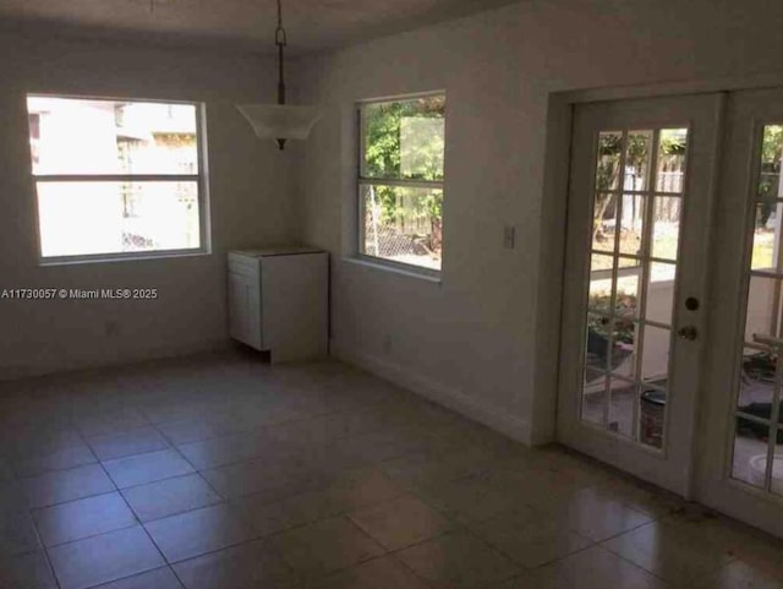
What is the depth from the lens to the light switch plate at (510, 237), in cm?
398.0
